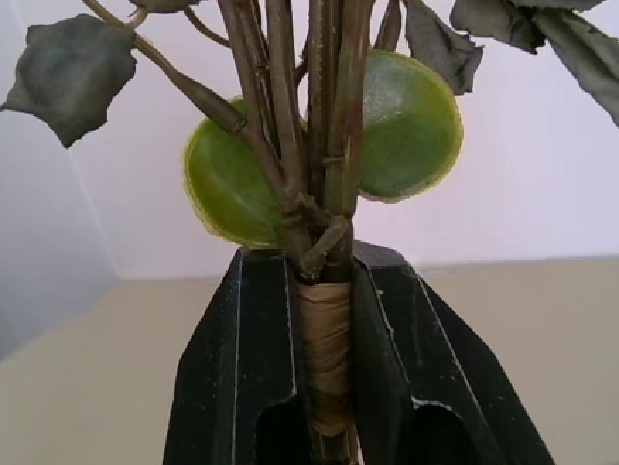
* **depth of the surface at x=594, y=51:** 10.0 centimeters
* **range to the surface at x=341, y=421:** 8.5 centimeters
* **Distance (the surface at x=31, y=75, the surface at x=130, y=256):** 83.9 centimeters
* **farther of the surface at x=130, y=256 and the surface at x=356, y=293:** the surface at x=130, y=256
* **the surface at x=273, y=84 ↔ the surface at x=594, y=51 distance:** 5.9 centimeters
